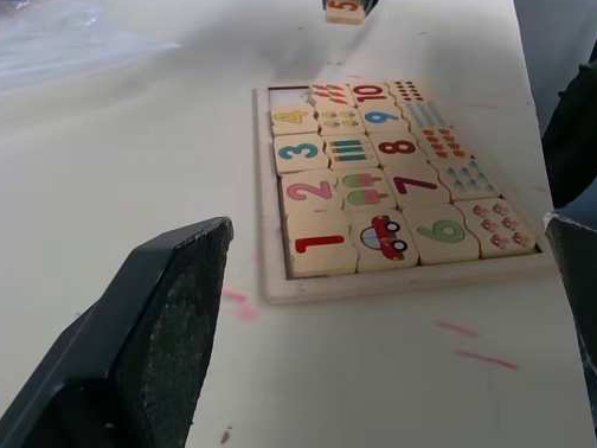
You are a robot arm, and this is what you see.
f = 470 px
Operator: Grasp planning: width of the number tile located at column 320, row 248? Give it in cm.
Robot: about 2.6 centimeters
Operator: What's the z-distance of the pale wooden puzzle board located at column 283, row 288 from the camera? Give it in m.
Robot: about 0.186 meters
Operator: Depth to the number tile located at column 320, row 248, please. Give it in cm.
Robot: about 20.2 centimeters
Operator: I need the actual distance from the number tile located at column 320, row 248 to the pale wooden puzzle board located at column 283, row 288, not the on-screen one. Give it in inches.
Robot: about 1.0 inches
